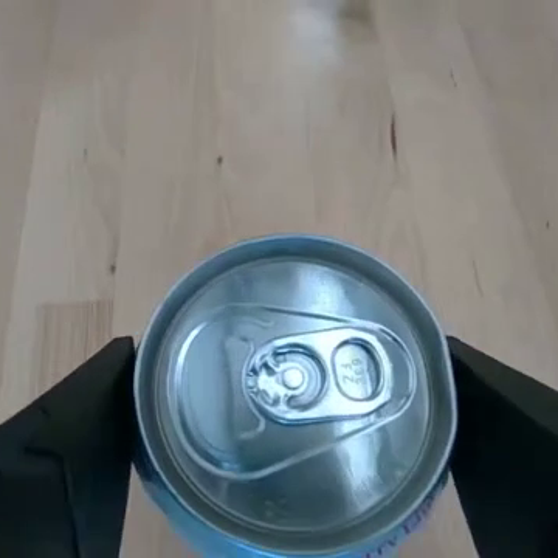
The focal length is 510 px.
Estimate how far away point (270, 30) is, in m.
0.277
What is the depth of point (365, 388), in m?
0.085
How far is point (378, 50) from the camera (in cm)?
26.8
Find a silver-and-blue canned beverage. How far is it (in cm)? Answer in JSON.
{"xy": [296, 416], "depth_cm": 8.1}
